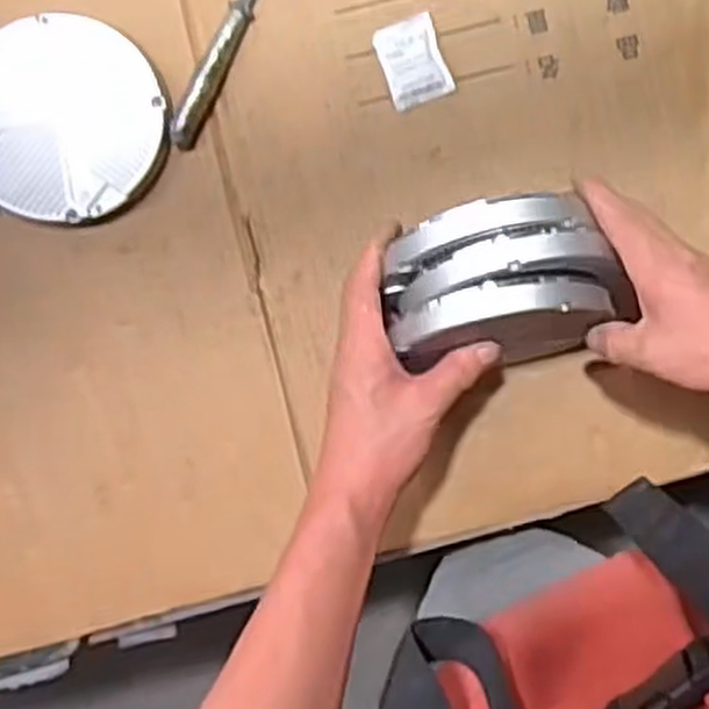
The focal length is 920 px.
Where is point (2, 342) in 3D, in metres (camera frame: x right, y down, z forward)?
(-0.228, -0.011, 0.657)

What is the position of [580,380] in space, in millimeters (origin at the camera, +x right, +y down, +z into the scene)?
(153, 18, 615)

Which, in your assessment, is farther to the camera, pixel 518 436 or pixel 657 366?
pixel 518 436

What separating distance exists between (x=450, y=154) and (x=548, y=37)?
0.343 ft

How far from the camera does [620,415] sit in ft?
2.02

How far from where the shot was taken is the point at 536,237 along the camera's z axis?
0.53 metres

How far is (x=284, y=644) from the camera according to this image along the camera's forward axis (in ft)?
1.51

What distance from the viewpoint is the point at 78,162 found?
631 mm

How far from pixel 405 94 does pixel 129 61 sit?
18.5 cm

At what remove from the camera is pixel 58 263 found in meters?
0.65

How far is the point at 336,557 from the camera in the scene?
0.48m

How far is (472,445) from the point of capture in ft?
2.06

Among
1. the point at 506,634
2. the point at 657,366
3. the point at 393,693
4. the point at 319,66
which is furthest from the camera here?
the point at 319,66

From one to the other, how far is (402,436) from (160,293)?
223 millimetres

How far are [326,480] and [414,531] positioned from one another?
166 millimetres

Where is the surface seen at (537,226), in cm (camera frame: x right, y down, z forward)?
(10.4, -7.2, 51.0)

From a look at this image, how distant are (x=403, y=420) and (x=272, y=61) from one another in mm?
271

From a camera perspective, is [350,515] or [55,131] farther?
[55,131]

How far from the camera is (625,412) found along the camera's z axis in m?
0.61

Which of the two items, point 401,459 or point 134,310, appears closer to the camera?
point 401,459

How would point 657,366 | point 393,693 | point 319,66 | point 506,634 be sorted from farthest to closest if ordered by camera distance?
point 319,66 → point 506,634 → point 657,366 → point 393,693

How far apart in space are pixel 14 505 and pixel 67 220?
7.53 inches

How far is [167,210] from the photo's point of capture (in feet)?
2.12
